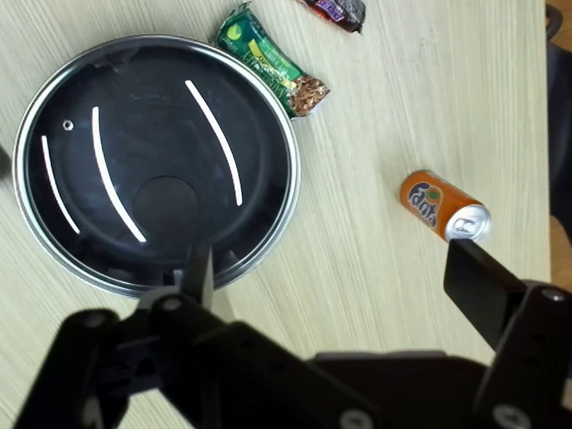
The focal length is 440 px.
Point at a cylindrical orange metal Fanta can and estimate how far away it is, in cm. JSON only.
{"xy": [456, 216], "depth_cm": 45.6}
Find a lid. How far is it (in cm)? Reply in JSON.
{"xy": [157, 167], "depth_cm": 49.0}
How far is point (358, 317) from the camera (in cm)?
64.8
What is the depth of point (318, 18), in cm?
45.4
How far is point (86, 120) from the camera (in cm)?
45.5
